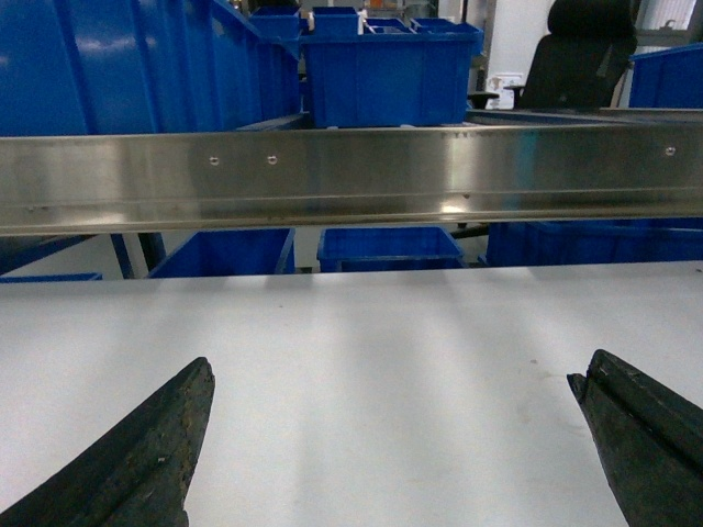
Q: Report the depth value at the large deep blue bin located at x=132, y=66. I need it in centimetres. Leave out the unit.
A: 41.0
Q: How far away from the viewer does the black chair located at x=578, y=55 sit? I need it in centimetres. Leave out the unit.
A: 180.8
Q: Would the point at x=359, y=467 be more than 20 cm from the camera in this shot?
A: yep
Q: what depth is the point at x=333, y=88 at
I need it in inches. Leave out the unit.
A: 34.8
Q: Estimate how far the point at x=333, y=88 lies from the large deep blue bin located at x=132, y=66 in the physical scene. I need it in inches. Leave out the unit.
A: 20.9
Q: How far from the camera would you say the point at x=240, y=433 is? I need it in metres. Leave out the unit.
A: 0.343
